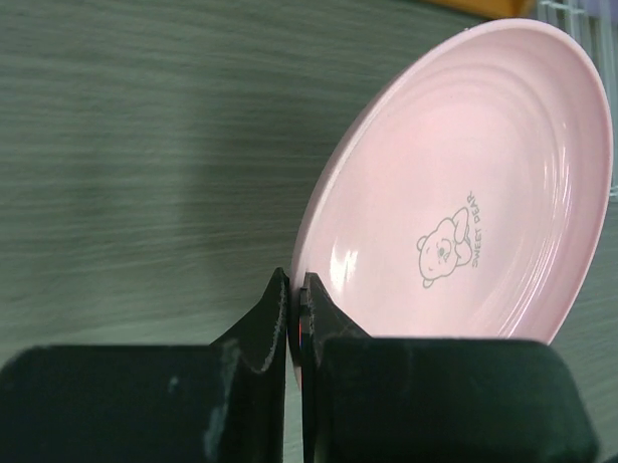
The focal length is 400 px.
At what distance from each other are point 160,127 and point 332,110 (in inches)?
4.98

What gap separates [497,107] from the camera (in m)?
0.17

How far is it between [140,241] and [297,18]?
195 mm

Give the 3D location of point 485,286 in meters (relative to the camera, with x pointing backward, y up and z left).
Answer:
(-0.212, -0.030, -0.095)

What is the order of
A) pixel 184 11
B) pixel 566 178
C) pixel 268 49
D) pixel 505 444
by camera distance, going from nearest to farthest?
pixel 505 444, pixel 566 178, pixel 184 11, pixel 268 49

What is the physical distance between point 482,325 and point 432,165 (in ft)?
0.32

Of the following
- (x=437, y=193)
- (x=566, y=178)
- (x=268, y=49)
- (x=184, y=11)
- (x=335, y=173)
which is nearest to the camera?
(x=335, y=173)

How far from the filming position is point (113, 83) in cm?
23.1

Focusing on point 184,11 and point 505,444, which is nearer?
point 505,444

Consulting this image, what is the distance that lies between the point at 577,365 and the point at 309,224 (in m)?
0.45

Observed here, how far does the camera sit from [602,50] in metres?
0.47

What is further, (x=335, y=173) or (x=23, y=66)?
(x=23, y=66)

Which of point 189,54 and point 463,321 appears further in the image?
point 189,54

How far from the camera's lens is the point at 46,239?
21.3 centimetres

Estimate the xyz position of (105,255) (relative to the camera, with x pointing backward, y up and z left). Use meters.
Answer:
(-0.226, -0.014, 0.118)

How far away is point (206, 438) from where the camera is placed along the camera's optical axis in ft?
0.10

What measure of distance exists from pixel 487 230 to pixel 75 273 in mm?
225

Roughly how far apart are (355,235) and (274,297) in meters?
0.06

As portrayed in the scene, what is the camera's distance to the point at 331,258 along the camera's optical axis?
6.07 inches

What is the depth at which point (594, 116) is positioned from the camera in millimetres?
185

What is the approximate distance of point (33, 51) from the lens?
0.699 ft

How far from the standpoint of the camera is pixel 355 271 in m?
0.17

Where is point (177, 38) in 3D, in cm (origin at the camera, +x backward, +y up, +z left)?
(-24.9, 12.3, 8.4)
